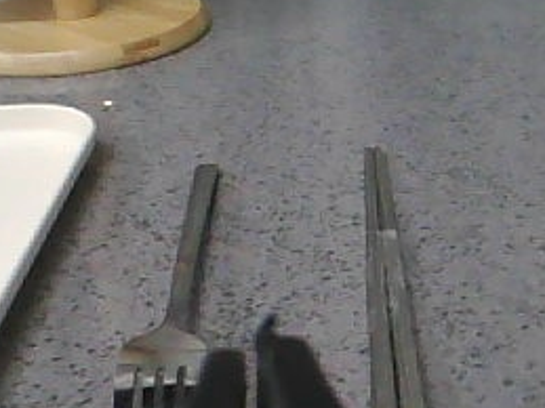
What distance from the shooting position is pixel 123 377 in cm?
26.7

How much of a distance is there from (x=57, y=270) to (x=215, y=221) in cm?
5.9

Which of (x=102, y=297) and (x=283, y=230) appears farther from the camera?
(x=283, y=230)

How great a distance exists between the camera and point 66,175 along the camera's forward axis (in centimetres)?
38.1

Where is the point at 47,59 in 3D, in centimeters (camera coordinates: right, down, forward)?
(-11.4, -7.3, 51.8)

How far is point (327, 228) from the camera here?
0.362 metres

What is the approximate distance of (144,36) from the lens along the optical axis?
0.534 m

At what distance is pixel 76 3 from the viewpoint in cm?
56.7

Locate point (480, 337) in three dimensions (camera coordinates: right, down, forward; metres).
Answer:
(0.059, 0.037, 0.298)

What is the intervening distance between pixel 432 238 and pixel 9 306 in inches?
5.48

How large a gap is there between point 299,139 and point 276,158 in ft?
0.068

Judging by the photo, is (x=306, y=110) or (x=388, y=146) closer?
(x=388, y=146)

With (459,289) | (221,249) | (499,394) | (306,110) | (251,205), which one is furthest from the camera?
(306,110)

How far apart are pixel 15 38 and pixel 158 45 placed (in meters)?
0.078

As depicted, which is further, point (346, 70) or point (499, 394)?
point (346, 70)

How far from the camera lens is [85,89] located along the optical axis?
1.645 feet

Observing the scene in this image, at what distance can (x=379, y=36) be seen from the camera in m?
0.550

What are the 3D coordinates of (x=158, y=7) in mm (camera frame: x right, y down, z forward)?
(-64, -111, 577)

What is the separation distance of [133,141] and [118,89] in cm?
6.8

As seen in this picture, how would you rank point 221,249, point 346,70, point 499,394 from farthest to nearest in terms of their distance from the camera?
1. point 346,70
2. point 221,249
3. point 499,394

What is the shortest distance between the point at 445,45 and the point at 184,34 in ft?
0.450

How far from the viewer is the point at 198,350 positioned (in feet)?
0.903

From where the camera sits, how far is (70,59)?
0.519 m
